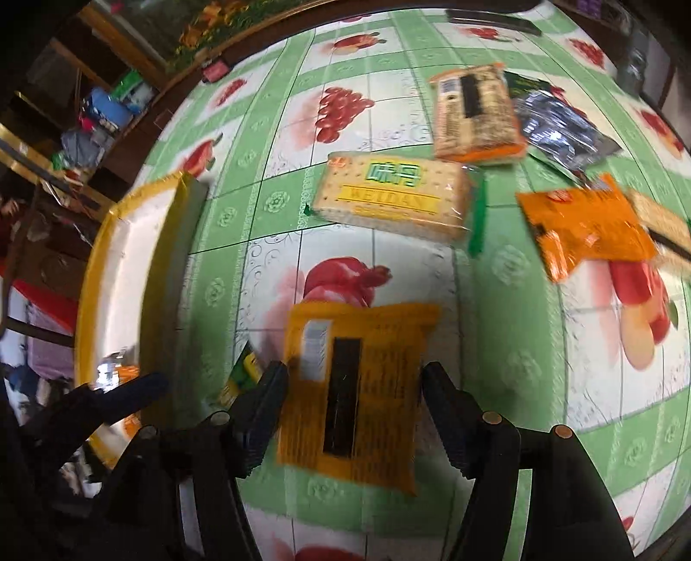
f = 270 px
point (493, 320) / point (481, 330) distance (centimeters): 0.9
point (480, 249) / point (480, 428) distance (centimeters): 10.0
point (355, 161) / point (177, 202) distance (centimeters): 15.5
depth of point (355, 161) (centimeters): 15.1
